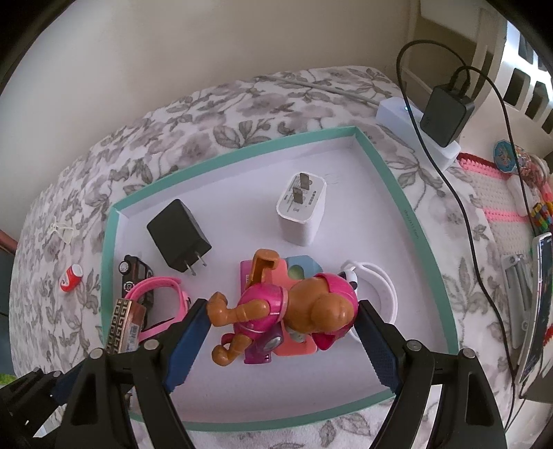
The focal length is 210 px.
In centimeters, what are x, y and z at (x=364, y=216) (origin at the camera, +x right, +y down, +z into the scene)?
(7.4, -2.3, 17.5)

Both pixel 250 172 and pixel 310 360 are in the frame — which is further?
pixel 250 172

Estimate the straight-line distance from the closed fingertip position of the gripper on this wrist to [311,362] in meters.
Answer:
0.055

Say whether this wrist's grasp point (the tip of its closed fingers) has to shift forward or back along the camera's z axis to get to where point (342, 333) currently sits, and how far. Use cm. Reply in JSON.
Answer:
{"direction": "back", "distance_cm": 3.5}

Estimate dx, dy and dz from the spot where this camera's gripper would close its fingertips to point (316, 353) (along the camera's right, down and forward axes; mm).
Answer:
(26, 44, 10)

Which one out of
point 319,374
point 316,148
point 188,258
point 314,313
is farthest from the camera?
point 316,148

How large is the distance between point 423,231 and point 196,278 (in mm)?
189

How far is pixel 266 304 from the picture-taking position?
0.090 meters

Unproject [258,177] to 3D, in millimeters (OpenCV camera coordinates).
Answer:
(-22, -65, 204)

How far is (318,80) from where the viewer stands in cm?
27.7

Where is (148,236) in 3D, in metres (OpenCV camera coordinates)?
(-0.142, -0.008, 0.197)

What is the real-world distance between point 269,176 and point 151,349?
0.587ft

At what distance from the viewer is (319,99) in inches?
9.87

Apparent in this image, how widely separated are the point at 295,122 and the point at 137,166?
22.6cm

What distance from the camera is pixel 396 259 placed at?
157 mm

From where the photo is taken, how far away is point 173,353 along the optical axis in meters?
0.066

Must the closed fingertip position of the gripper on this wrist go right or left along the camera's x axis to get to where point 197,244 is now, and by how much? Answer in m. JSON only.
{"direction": "left", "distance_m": 0.068}

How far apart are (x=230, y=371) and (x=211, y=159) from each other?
18.9 cm

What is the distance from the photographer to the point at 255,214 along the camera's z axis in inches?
7.43

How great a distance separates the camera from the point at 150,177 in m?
0.232

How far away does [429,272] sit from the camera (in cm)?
13.5

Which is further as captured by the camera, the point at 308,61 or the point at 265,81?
the point at 308,61

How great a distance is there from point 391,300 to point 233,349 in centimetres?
10.8

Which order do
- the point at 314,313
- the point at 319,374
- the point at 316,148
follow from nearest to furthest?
the point at 314,313
the point at 319,374
the point at 316,148

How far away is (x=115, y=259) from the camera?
18.2cm

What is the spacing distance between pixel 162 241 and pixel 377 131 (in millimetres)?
265

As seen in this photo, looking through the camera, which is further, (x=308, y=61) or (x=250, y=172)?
(x=308, y=61)
